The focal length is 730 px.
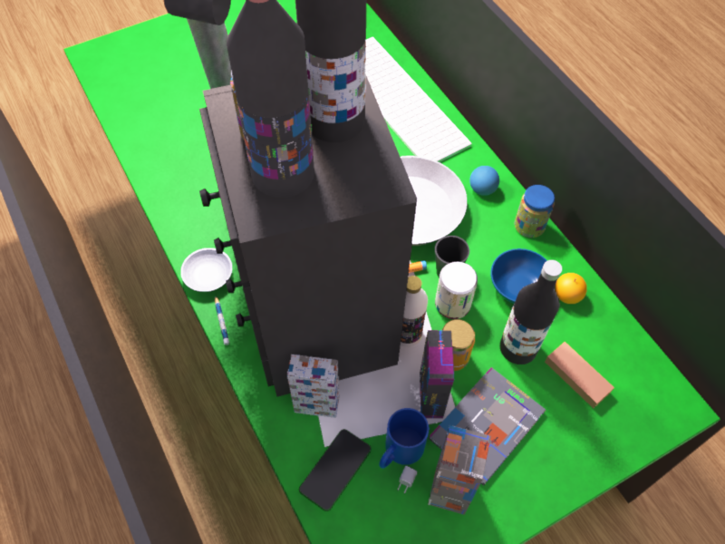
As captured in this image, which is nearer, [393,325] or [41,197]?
[393,325]

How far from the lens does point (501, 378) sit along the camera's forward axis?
1.42m

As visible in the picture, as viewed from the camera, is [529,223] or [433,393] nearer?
[433,393]

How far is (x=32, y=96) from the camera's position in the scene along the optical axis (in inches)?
106.42

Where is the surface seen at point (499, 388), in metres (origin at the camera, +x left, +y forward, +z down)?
(-0.264, 1.412, 0.224)

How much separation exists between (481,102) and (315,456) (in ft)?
3.01

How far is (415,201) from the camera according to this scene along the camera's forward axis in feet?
3.28

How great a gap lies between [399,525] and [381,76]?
3.576 ft

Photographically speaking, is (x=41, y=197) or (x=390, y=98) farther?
(x=41, y=197)

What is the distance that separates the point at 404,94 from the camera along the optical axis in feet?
5.96

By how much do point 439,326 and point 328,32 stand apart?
0.76 m

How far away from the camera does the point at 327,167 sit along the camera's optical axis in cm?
103.2

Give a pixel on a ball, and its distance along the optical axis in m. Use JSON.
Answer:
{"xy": [484, 180], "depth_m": 1.623}

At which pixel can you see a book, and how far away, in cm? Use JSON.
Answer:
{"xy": [493, 417], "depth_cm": 138.1}

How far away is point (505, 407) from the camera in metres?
1.39

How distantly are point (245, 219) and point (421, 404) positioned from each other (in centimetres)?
57.2

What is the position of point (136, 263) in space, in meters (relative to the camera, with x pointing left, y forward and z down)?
(0.716, 2.326, -0.027)

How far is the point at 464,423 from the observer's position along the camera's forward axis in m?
1.37

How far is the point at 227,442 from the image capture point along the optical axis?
2023 millimetres
